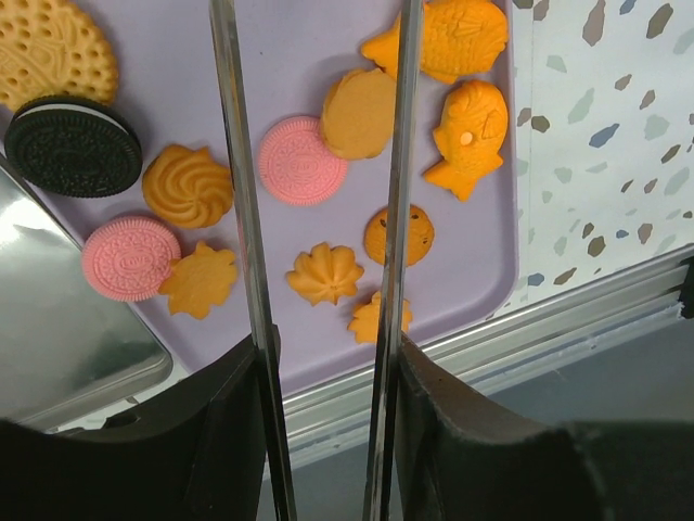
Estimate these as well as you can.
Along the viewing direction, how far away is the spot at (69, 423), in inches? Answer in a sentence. The spot at (69, 423) lies at roughly 10.8 in from the camera.
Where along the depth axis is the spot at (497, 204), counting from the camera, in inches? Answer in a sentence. In this image, the depth of the spot at (497, 204) is roughly 10.1 in.
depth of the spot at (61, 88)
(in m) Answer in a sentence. The camera is separated from the spot at (61, 88) by 0.157 m.
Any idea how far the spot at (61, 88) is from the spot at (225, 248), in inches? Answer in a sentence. Measured point to point, the spot at (61, 88) and the spot at (225, 248) are 3.9 in apart.
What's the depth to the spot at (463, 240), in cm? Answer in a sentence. The spot at (463, 240) appears at a camera distance of 26.7 cm.
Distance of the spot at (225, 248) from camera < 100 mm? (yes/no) no
